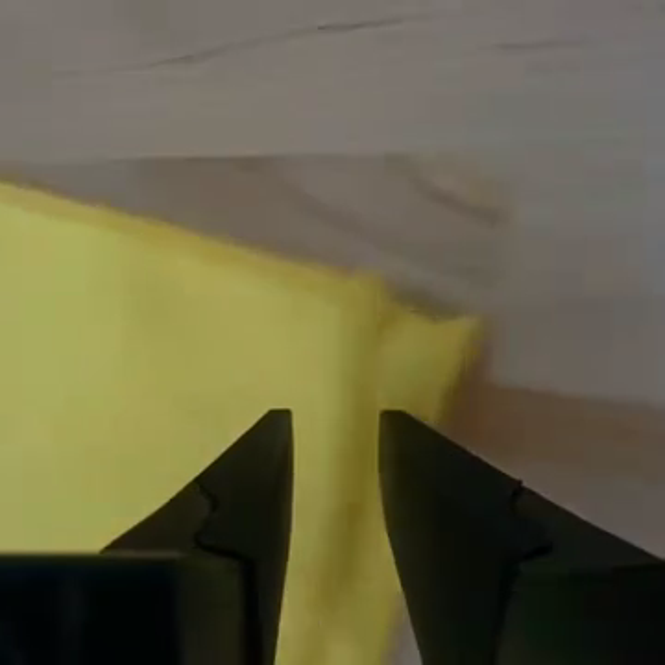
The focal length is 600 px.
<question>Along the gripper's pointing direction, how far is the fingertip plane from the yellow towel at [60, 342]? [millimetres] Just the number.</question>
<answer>54</answer>
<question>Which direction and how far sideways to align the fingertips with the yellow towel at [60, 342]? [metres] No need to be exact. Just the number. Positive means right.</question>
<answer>-0.07</answer>
